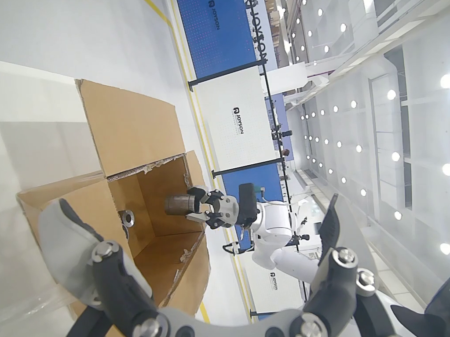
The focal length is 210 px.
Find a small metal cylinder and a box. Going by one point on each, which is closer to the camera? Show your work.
Small metal cylinder: at (178, 204), depth: about 47.3 cm
Box: at (144, 161), depth: about 34.5 cm
Depths: 34.5 < 47.3
Answer: box
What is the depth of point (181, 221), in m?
0.60
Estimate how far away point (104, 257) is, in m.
0.08
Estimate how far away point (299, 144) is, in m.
7.42
